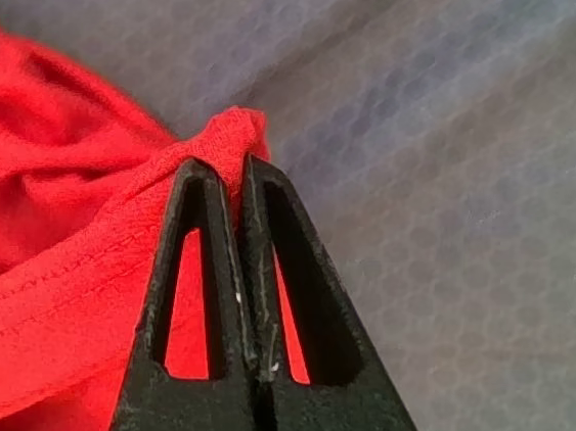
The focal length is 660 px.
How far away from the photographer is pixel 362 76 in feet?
0.580

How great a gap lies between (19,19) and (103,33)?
2.7cm

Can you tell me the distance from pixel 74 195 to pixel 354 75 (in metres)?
0.080

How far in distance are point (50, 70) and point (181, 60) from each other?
0.120 feet

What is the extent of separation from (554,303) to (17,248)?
14.1 cm

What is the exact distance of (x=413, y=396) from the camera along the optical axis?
19.1cm

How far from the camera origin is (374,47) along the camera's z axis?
17.6 centimetres

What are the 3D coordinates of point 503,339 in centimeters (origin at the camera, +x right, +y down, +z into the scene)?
(5.4, 3.2, 18.4)

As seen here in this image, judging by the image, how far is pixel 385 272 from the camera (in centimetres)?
18.5

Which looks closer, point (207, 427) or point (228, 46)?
point (207, 427)

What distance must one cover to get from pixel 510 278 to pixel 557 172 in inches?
1.15

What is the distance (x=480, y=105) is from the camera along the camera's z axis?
17.4 centimetres

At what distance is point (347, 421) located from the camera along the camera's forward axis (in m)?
0.082

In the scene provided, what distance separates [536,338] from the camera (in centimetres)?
18.3

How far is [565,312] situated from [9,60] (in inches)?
6.11

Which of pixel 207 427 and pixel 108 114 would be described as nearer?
pixel 207 427

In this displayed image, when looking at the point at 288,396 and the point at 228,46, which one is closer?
the point at 288,396

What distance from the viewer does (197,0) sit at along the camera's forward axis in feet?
0.582

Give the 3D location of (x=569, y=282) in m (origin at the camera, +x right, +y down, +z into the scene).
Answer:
(0.069, 0.016, 0.180)

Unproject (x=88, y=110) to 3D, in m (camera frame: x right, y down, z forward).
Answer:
(-0.052, -0.027, 0.164)

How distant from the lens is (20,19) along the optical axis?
0.183 m
